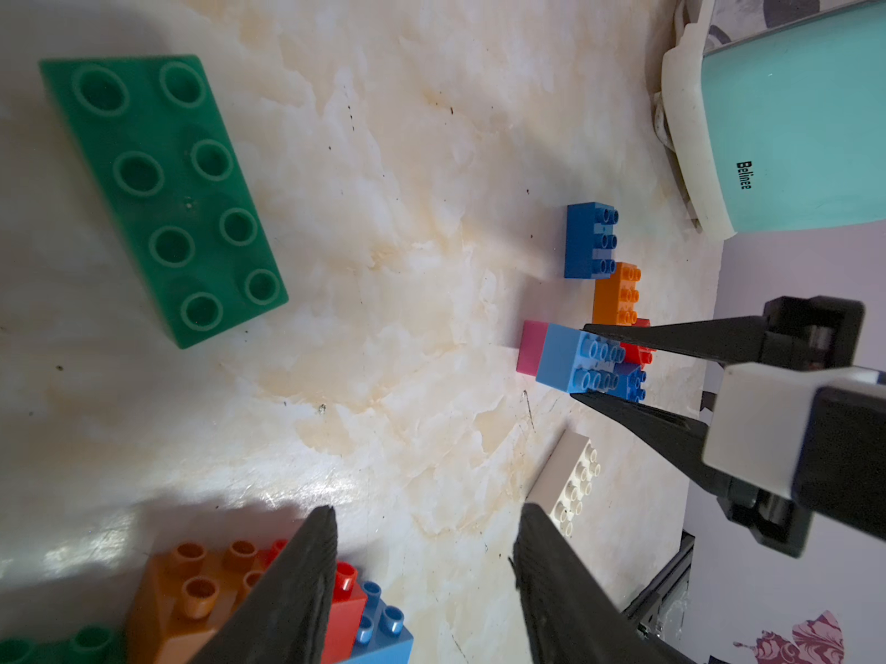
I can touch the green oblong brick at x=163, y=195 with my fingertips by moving 6 cm left, 7 cm up and 3 cm forward.
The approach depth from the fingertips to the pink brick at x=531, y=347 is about 13 cm.
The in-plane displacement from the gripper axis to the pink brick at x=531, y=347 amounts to 7 cm right and 3 cm down.
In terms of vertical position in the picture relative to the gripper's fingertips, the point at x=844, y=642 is further down.
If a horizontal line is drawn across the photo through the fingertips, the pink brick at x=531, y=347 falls above it.
